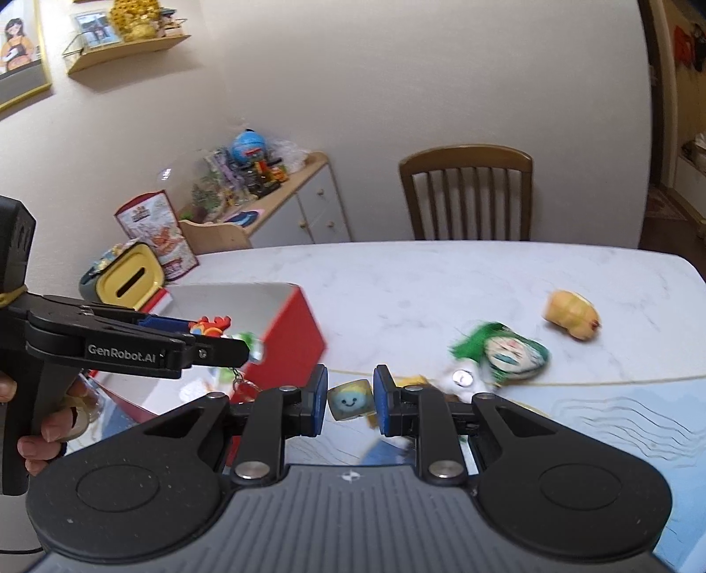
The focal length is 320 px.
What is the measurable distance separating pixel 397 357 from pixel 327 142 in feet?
3.148

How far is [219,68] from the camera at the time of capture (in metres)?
0.982

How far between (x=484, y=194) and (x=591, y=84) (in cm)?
55.6

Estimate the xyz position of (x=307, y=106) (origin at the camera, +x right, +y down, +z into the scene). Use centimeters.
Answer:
(-14.2, -67.2, 102.8)

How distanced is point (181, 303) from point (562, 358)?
540mm

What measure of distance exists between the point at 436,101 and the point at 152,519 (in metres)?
1.130

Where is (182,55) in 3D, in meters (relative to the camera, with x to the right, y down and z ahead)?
(-0.568, -0.837, 0.819)

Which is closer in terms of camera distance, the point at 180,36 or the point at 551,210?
the point at 180,36

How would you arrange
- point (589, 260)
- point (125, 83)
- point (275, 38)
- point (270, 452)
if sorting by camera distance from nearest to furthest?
1. point (270, 452)
2. point (589, 260)
3. point (125, 83)
4. point (275, 38)

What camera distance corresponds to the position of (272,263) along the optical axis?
0.654 m

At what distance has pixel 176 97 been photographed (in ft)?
2.765

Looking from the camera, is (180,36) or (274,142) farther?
(274,142)

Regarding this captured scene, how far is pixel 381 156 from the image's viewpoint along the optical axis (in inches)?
42.62

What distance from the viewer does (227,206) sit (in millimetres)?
965

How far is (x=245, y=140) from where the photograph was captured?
42.40 inches

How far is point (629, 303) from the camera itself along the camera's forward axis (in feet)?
1.085

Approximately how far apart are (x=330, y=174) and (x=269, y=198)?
1.057 ft

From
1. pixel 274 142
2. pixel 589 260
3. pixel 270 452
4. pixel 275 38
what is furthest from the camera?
pixel 274 142

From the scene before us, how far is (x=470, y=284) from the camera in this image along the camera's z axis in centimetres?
45.2

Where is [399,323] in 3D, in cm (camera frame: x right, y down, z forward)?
(6.7, 3.2, 43.2)

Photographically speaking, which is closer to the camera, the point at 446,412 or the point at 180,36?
the point at 446,412

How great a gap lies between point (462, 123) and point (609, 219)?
0.646 metres

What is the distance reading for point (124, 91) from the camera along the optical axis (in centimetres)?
66.3
